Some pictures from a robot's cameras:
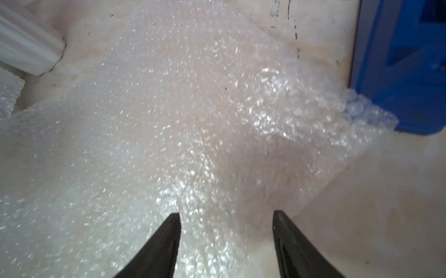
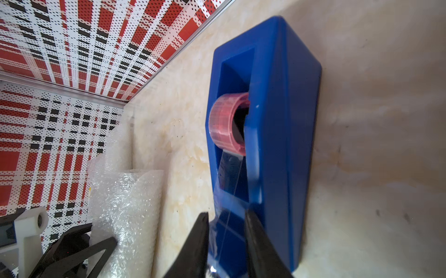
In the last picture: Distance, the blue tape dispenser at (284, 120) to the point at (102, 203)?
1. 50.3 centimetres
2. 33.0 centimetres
2. 33.0 centimetres
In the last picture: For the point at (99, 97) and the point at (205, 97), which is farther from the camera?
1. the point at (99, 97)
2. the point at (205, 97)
1. the point at (99, 97)
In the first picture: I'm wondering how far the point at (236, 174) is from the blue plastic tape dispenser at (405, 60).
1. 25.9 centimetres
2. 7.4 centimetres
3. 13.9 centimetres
3. 13.9 centimetres
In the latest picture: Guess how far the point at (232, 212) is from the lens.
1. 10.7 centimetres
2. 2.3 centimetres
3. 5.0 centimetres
1. 10.7 centimetres
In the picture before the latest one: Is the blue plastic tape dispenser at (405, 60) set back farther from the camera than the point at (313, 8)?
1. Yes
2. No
2. No
